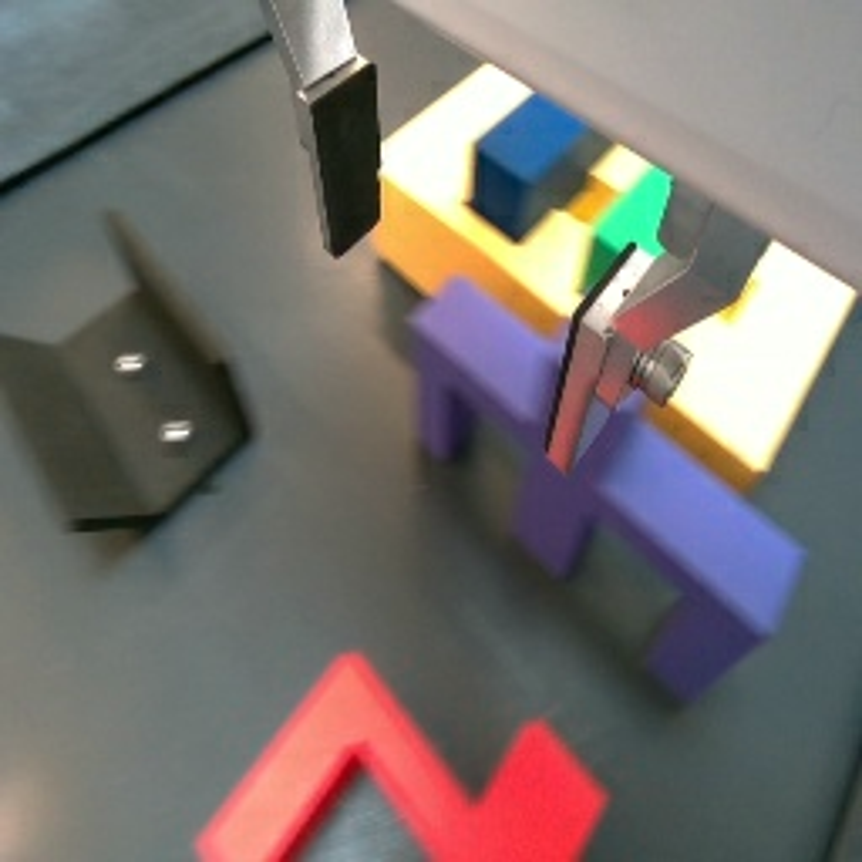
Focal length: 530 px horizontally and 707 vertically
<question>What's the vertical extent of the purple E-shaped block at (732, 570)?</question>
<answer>0.083 m</answer>
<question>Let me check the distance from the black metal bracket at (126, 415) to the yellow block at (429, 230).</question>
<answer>0.182 m</answer>
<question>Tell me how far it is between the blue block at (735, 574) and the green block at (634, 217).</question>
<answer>0.123 m</answer>
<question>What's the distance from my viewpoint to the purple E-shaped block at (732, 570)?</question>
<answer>0.175 m</answer>
